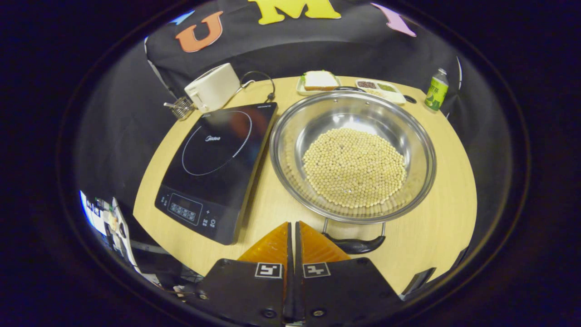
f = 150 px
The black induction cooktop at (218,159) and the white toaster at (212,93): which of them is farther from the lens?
Looks like the white toaster.

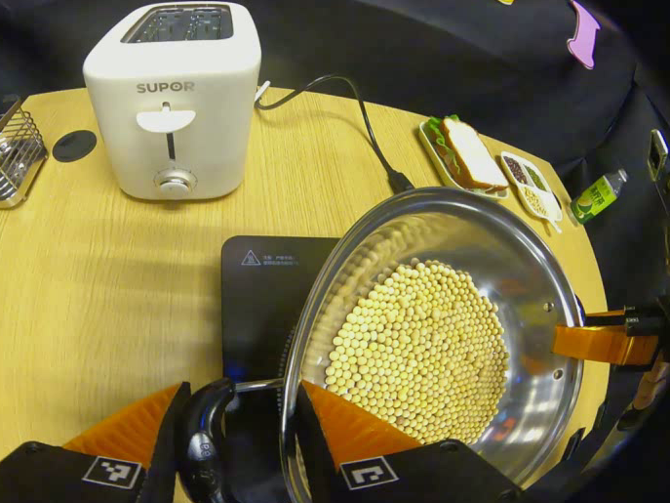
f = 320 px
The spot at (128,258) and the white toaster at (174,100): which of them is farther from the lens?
Looks like the spot at (128,258).

